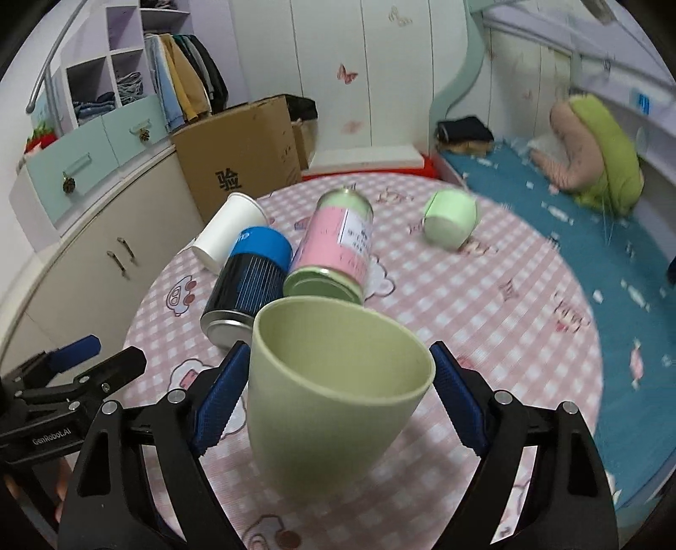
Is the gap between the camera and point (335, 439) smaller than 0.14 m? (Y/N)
Y
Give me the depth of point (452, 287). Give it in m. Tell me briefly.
Somewhere near 0.243 m.
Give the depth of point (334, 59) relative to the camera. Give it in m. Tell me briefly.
Close to 1.118 m.
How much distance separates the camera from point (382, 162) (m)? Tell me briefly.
Looks like 1.285 m.
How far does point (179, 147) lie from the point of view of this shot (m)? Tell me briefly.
0.840 m or so.
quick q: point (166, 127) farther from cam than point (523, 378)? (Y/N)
Y
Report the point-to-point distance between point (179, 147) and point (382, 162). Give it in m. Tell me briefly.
roughly 0.999 m
